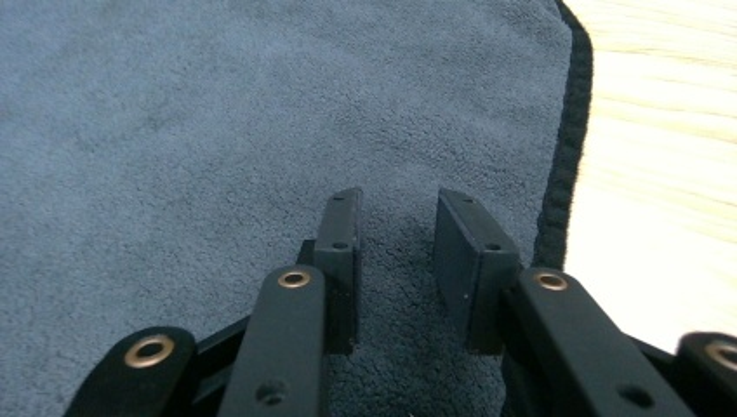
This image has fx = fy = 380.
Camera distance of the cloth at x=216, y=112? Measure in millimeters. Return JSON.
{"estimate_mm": 154}
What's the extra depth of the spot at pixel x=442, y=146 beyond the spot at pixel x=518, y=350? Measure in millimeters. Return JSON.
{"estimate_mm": 61}
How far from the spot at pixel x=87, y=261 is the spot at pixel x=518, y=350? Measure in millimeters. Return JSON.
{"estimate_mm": 116}
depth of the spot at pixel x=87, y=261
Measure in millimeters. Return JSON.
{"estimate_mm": 108}
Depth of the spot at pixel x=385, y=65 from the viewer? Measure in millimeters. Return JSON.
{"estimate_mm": 160}
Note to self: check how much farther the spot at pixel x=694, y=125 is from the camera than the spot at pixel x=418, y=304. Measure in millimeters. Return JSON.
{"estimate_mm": 46}
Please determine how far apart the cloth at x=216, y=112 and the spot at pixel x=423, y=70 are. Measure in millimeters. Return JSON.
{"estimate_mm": 86}
